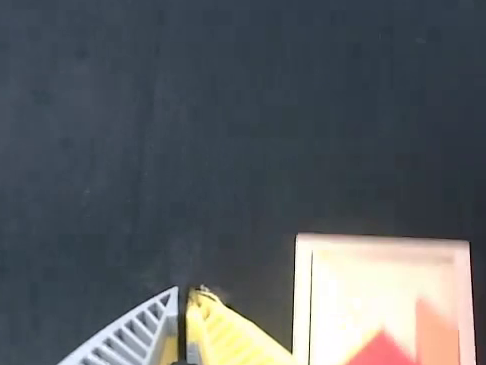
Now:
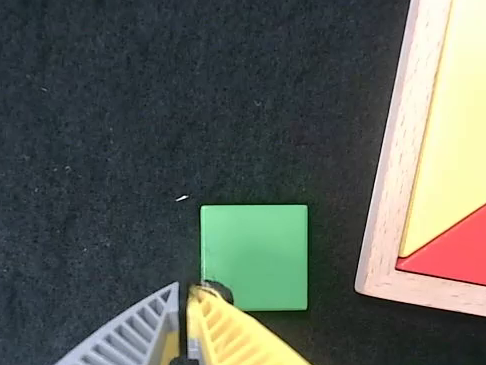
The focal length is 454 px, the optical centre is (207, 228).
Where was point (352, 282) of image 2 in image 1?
out of view
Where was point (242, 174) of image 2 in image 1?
hidden
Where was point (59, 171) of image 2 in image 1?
hidden
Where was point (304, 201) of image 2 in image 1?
out of view
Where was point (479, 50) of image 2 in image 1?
[345, 288]
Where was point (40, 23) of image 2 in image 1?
[129, 289]
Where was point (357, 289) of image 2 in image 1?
out of view
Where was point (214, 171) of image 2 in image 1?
hidden
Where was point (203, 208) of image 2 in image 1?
out of view
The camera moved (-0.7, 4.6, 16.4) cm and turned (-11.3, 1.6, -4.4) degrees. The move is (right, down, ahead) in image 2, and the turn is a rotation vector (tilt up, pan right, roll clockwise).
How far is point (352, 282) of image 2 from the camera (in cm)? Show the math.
Same point in image 1: out of view, so can't triangulate
Depth ≈ 15.9 cm
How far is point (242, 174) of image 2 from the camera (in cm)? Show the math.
Same point in image 1: hidden, so can't triangulate
Depth ≈ 15.8 cm
